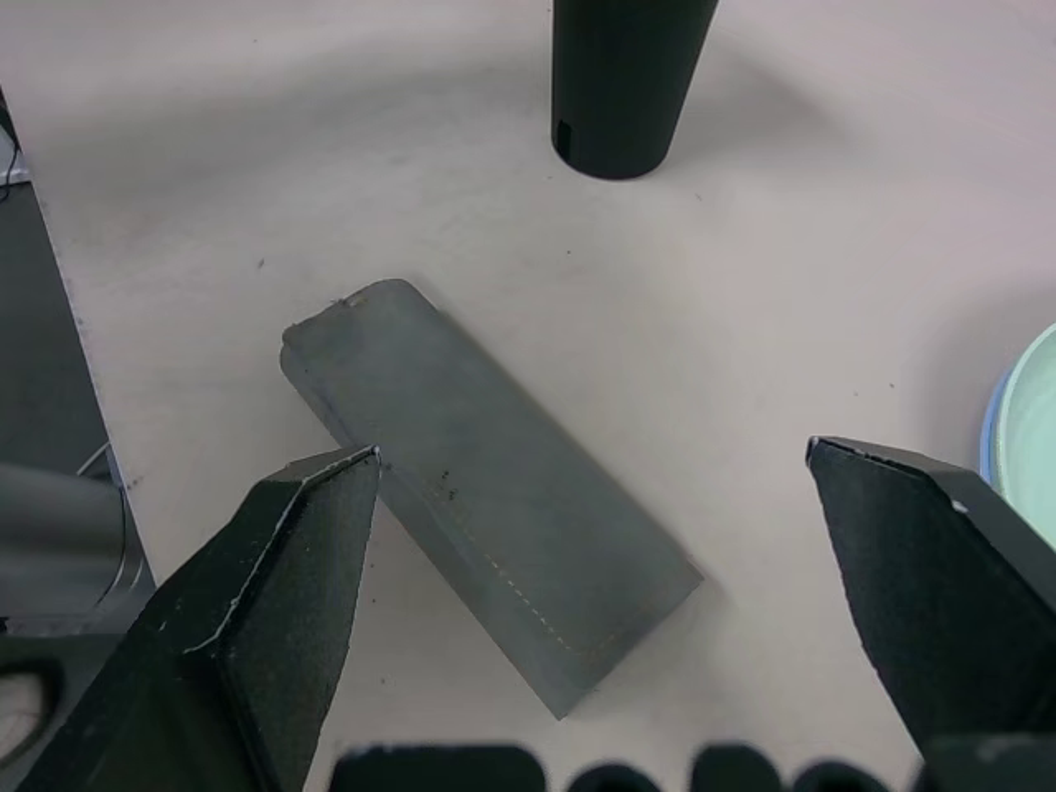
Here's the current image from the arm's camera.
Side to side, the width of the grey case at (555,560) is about 5.5 cm.
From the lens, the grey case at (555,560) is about 17.9 cm away.
